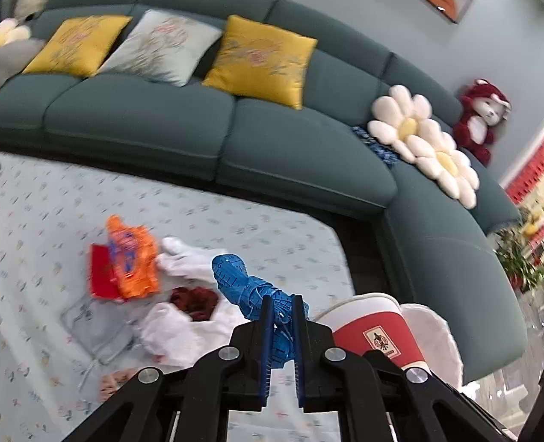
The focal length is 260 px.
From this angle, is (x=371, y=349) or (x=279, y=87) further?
(x=279, y=87)

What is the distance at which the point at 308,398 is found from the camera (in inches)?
2.35

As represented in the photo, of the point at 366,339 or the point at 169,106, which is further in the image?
the point at 169,106

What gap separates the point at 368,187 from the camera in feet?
3.163

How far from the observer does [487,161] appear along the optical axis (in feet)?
4.627

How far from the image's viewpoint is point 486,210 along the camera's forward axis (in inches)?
46.25

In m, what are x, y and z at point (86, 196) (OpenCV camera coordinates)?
(-0.341, -0.049, 0.395)

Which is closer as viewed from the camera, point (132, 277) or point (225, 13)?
point (132, 277)

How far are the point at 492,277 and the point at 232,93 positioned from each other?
1375 mm

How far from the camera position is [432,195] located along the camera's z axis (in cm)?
103.4

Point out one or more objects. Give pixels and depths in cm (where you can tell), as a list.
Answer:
- blurred beige scrunchie [115, 382]: 22.4 cm
- orange snack wrapper [132, 262]: 33.1 cm
- table [16, 384]
- white bin liner [438, 341]: 45.5 cm
- clear plastic bag [98, 331]
- teal sofa [205, 128]: 81.2 cm

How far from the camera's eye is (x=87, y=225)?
36.2cm

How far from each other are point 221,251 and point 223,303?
100mm

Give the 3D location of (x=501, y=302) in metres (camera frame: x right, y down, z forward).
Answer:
(0.912, 0.312, 0.711)

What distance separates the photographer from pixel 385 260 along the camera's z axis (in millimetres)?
988

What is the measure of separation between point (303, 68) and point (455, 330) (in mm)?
1205

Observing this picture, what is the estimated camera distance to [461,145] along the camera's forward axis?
4.682 feet

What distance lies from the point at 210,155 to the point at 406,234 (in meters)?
0.743
